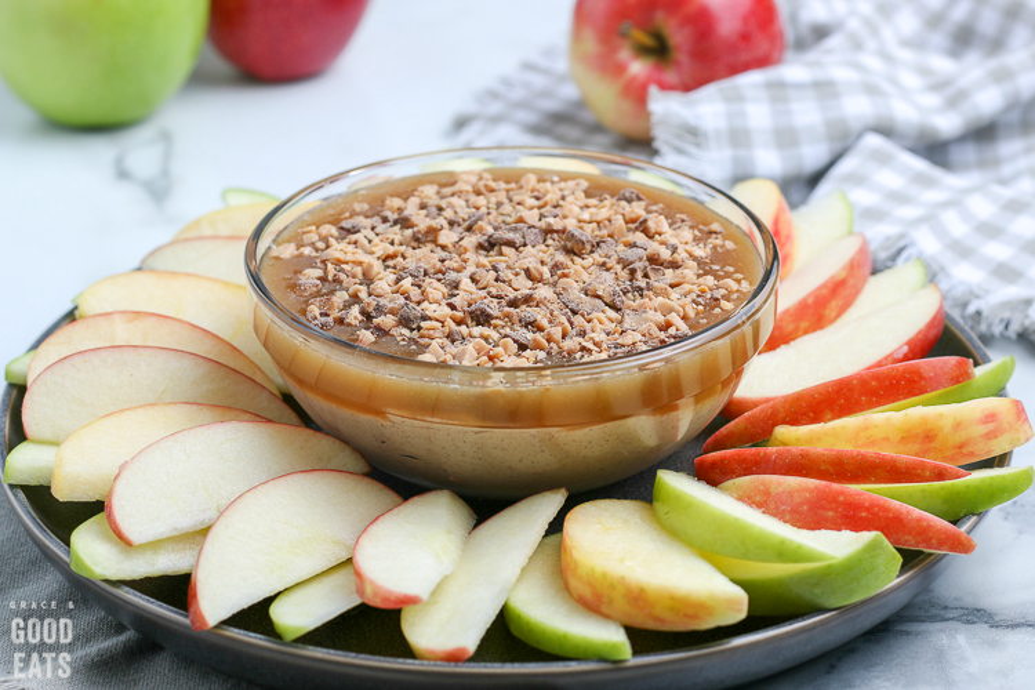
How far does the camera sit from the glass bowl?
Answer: about 0.409 metres
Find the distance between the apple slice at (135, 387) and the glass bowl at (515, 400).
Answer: about 0.130 metres
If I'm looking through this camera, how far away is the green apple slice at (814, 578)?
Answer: about 0.392 metres
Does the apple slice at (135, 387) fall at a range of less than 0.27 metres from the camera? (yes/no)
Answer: no
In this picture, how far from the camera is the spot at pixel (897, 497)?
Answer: about 0.424 metres
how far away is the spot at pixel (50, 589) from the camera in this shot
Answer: about 0.442 metres
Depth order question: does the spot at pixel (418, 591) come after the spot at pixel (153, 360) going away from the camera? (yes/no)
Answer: no
